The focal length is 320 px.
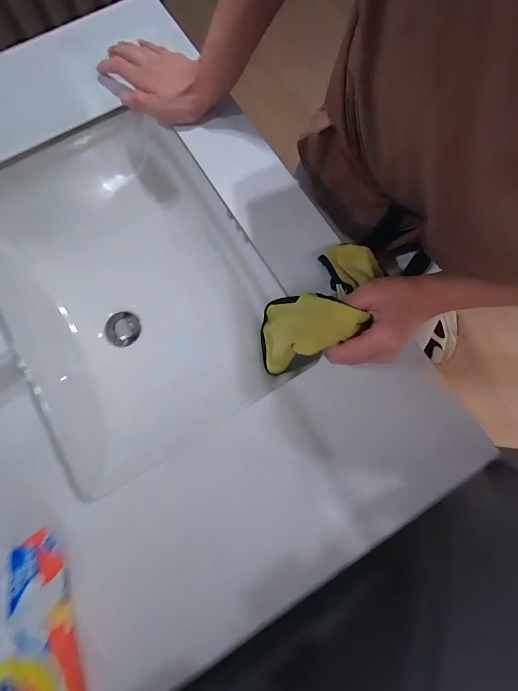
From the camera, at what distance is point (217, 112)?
42.7cm

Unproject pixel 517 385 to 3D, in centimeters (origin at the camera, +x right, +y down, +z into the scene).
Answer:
(93.6, 14.4, 114.9)

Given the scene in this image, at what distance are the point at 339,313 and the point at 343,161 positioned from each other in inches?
12.11

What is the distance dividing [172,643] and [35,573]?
139mm

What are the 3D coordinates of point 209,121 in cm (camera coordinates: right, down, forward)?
(-6.8, -30.3, 42.8)

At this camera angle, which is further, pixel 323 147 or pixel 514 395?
pixel 514 395

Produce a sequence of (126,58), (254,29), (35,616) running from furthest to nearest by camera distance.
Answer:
(126,58)
(254,29)
(35,616)

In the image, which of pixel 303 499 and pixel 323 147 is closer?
pixel 303 499

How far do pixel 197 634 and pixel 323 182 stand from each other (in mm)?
611

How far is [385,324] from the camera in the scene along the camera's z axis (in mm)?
288

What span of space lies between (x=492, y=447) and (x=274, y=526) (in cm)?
24.3

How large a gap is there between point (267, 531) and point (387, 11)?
16.54 inches

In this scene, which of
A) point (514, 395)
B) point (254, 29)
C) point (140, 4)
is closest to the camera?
point (254, 29)

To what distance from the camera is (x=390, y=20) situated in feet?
0.624

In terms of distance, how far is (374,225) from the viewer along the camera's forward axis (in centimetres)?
50.2

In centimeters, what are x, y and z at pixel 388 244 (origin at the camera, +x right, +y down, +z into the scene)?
(21.5, -16.7, 52.5)

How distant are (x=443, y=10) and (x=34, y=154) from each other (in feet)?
1.584

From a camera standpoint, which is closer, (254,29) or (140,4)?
(254,29)

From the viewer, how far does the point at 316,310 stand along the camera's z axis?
302 mm

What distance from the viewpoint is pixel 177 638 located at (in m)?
0.293

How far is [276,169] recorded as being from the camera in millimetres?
405

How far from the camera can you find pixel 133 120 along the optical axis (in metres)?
0.453

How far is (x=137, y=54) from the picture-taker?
426mm
